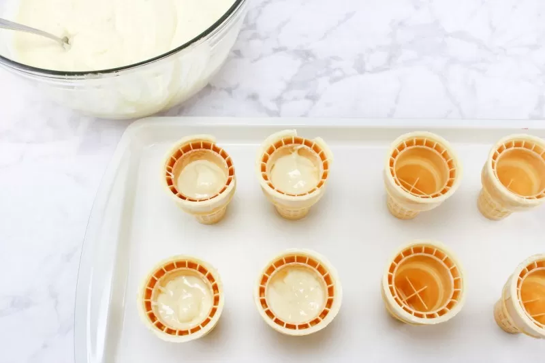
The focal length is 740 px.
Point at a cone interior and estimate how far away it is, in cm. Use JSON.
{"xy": [296, 291], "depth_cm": 47.3}
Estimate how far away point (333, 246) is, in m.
0.508
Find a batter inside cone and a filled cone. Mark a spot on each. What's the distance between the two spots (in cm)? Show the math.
Batter inside cone: pixel (181, 297), depth ≈ 47.3 cm
Filled cone: pixel (293, 171), depth ≈ 50.0 cm
Difference across the image ≈ 10.8 cm
Depth difference = 50.0 − 47.3 = 2.7 cm
Straight-line distance = √(difference across the image² + depth difference²) = √(10.8² + 2.7²) = 11.1 cm
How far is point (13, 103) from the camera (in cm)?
58.0
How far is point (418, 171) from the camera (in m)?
0.512
